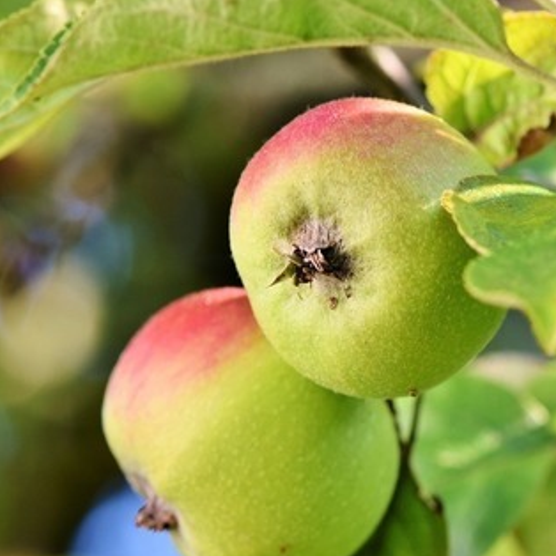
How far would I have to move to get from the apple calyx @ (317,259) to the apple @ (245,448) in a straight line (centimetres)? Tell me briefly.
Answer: ~5.4 centimetres
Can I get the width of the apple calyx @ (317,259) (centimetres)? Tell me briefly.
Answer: Just about 1.3 centimetres.
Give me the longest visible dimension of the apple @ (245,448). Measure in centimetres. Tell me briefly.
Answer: It's 5.4 centimetres long.
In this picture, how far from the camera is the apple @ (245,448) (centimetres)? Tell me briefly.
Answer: That's 36.0 centimetres.
